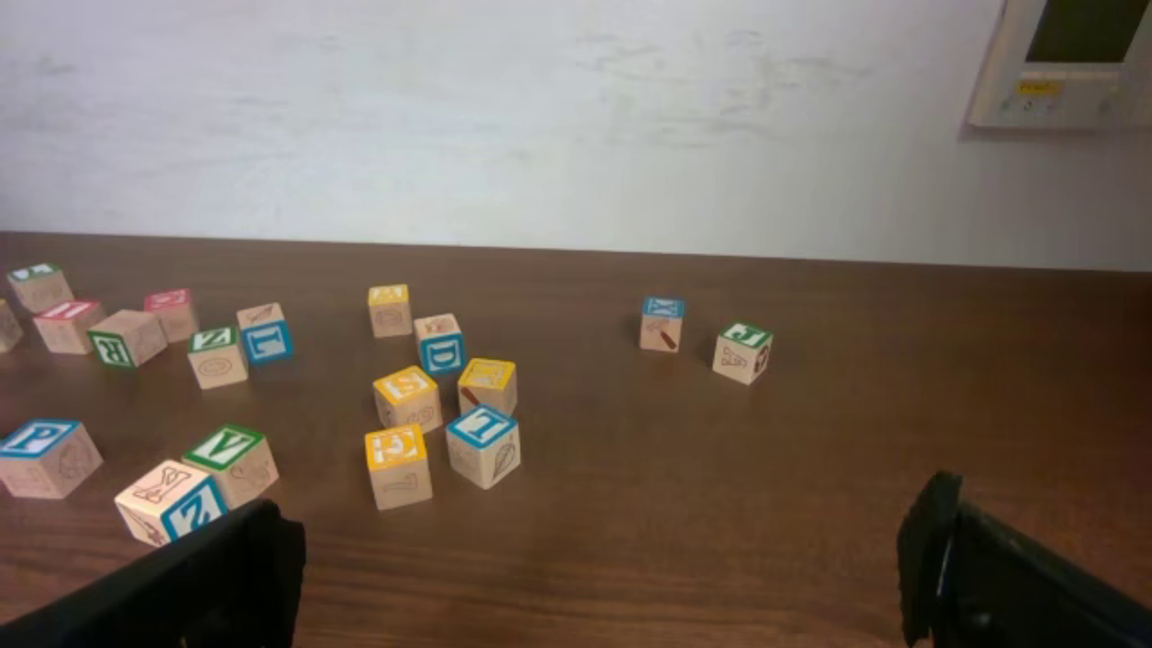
- If the wrist camera rolled 180 degrees about its lens axis, on which side of the cube at x=398, y=456 would the block at x=49, y=458 appear, left or right?
1) left
2) right
- 2
- If the block at x=49, y=458 and the cube at x=398, y=456 traded places in a tray, with the cube at x=398, y=456 moving to where the block at x=49, y=458 is, which way in the image would the cube at x=398, y=456 move, left or right?
1) left
2) right
- 1
